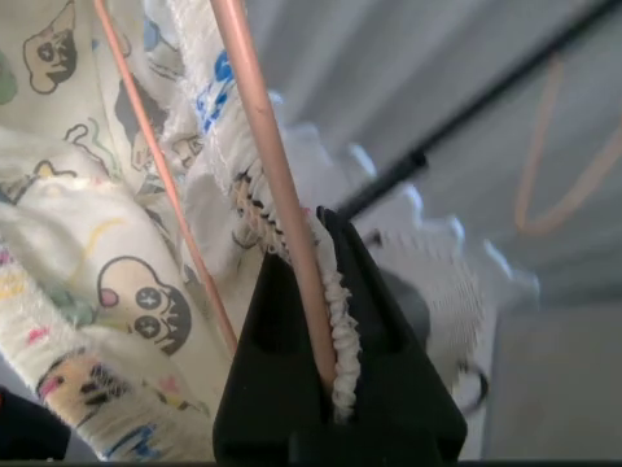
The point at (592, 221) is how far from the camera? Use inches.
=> 50.4 in.
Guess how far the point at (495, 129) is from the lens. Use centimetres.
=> 118.1 cm.
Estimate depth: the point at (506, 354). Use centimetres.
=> 144.7 cm.
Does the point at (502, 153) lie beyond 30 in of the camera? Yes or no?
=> Yes.
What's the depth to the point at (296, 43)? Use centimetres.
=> 120.0 cm.
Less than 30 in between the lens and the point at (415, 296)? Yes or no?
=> No.
